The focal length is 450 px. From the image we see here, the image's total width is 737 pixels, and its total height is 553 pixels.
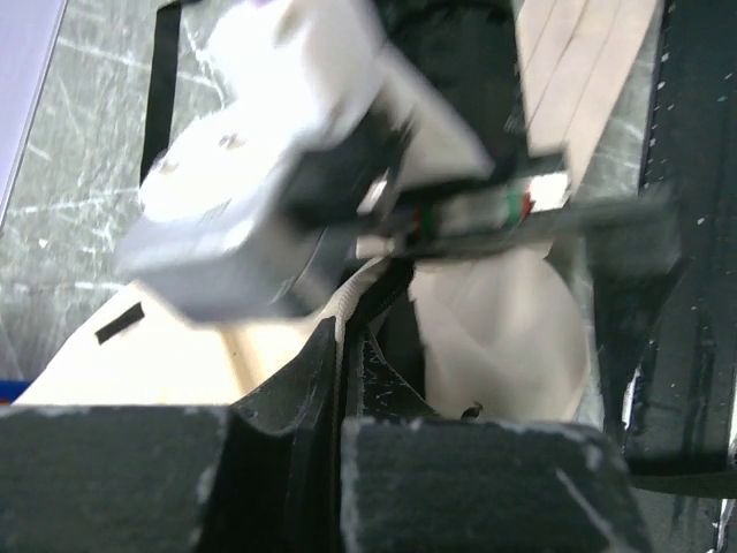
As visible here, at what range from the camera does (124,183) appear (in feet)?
1.64

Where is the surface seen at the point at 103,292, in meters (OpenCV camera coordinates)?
(-0.285, 0.014, 0.484)

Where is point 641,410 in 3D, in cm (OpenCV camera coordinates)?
(17.2, 8.2, 27.9)

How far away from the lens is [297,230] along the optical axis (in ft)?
0.23

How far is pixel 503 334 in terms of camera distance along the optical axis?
27.6 centimetres

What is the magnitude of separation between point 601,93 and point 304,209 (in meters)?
0.33

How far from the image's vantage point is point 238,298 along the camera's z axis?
0.254 ft

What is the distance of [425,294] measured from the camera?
0.30 m

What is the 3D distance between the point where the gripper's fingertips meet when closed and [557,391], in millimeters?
173

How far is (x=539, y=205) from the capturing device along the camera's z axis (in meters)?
0.11

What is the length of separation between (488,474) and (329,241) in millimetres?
52

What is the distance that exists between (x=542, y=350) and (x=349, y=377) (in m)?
0.20

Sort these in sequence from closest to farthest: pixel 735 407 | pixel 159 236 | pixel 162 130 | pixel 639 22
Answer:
pixel 159 236
pixel 735 407
pixel 639 22
pixel 162 130

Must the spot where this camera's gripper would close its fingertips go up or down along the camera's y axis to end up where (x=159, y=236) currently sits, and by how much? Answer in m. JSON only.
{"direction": "up", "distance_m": 0.025}

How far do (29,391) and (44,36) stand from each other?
534 mm

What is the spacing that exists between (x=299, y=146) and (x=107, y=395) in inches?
11.47

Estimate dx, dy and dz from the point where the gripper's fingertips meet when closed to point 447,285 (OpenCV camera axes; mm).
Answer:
(59, -14, 149)

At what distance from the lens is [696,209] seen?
286 mm

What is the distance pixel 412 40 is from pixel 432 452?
0.459 feet

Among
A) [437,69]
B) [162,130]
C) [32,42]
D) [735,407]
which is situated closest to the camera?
[437,69]

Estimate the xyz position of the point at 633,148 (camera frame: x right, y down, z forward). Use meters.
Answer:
(0.184, -0.090, 0.307)

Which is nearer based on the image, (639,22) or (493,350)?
(493,350)

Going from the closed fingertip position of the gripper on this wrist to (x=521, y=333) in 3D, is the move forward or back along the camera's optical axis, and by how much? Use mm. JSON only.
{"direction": "forward", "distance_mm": 124}

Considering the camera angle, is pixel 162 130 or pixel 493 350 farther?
pixel 162 130

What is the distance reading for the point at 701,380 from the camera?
0.27 metres

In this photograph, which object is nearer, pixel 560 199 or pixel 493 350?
pixel 560 199

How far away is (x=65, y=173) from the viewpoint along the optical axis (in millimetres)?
546
